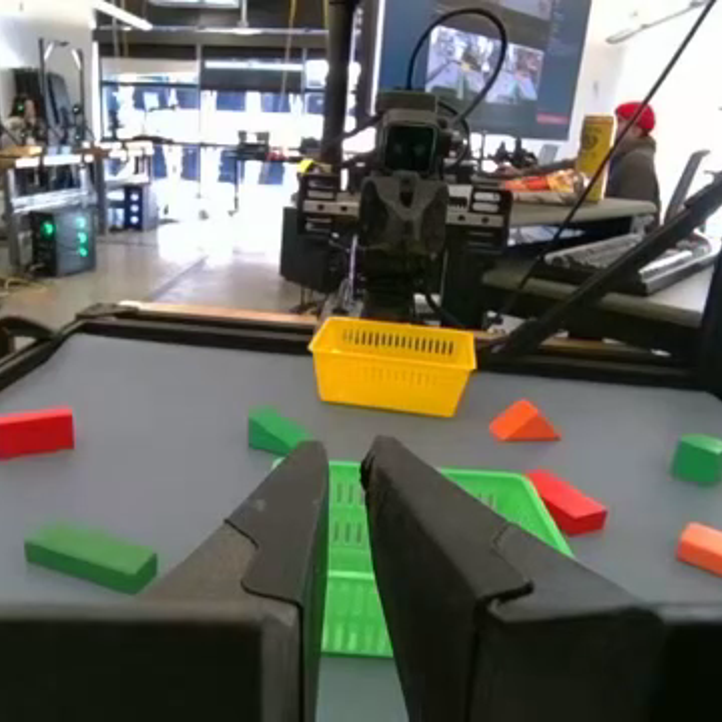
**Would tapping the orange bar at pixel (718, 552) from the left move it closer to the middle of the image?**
no

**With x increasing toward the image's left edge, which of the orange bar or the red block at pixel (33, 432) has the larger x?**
the red block

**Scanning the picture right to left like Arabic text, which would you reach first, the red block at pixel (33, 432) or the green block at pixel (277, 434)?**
the green block

